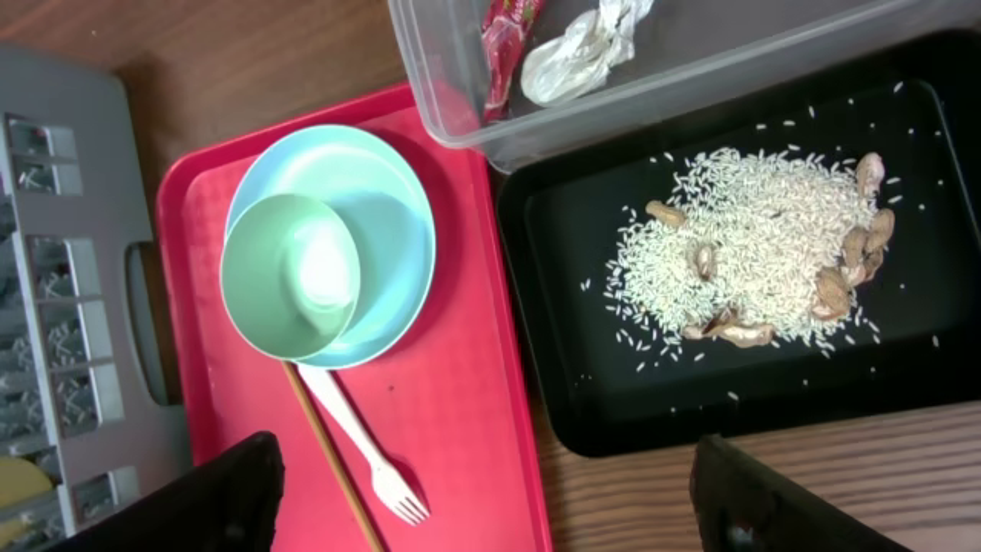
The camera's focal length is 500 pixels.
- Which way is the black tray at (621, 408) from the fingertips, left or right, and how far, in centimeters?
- 9.0 cm to the right
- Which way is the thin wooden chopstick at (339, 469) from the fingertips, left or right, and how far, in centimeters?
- 11.7 cm to the left
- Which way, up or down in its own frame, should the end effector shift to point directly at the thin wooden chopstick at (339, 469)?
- Down
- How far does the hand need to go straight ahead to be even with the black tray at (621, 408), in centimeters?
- About 19.5 cm
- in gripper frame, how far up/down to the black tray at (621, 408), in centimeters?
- 14.9 cm down
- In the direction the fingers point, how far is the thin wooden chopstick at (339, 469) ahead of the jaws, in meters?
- About 0.221 m
